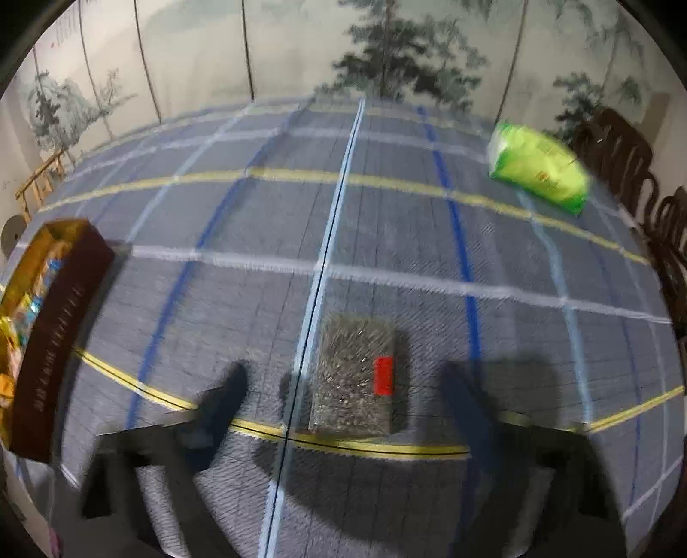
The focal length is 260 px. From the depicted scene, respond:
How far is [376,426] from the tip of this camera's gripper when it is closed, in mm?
38

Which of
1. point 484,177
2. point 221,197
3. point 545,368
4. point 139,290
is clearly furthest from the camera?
point 484,177

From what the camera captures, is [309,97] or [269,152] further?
[309,97]

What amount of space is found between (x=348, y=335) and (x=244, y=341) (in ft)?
0.239

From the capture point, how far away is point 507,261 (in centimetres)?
21.3

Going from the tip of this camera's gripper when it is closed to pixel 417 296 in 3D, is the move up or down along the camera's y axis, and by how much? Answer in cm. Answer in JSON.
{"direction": "up", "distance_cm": 3.2}

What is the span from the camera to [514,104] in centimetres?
79.7

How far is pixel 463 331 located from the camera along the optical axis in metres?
0.177

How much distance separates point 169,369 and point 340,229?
180 millimetres

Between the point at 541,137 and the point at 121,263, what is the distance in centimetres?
54.8

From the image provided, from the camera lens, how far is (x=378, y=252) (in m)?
0.214

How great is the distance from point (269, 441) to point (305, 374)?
4.9cm

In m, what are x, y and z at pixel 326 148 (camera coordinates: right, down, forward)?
(-0.022, -0.184, 0.309)

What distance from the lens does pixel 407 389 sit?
0.156m

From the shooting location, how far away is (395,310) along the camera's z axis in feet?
0.607

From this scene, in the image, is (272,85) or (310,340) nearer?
(310,340)

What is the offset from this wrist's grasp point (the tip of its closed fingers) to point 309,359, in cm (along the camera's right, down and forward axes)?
(-2.3, 0.8, 3.6)

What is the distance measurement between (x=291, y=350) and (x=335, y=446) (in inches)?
2.68

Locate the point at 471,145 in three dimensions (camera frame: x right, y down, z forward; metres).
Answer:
(0.204, -0.231, 0.342)

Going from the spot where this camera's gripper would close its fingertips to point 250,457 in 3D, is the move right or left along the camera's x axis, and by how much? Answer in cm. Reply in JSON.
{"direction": "left", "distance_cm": 5.7}

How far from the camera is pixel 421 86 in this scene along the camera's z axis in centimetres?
78.4

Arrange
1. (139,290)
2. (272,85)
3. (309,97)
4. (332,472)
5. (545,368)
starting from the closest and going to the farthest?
(332,472), (545,368), (139,290), (309,97), (272,85)

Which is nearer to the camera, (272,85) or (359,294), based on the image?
(359,294)

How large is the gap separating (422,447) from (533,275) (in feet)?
0.607

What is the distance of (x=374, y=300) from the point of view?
19.0 cm

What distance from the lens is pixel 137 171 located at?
12.50 inches

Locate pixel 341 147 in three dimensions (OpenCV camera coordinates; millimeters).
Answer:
(-3, -185, 309)
